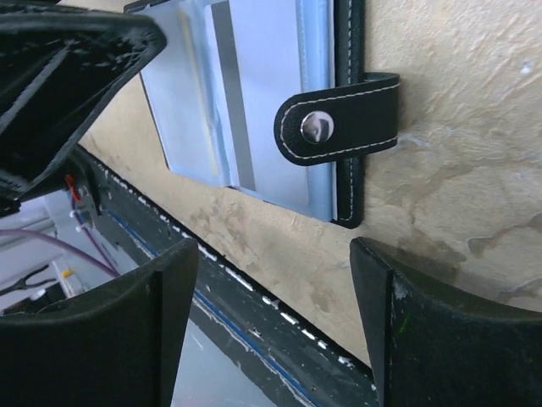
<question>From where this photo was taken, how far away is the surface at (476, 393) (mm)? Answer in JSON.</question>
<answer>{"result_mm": 62}</answer>
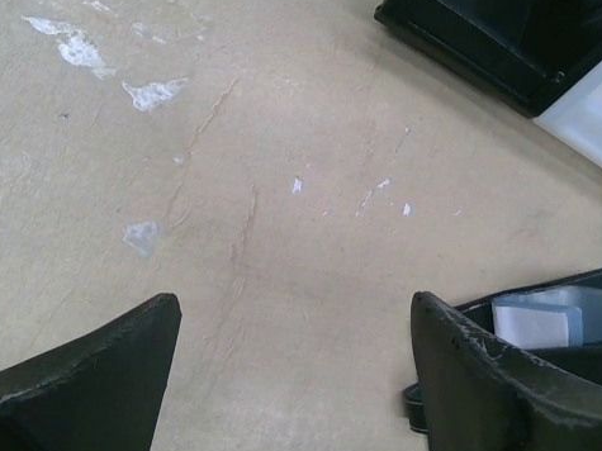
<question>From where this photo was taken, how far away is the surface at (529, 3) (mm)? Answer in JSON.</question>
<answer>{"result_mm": 320}</answer>
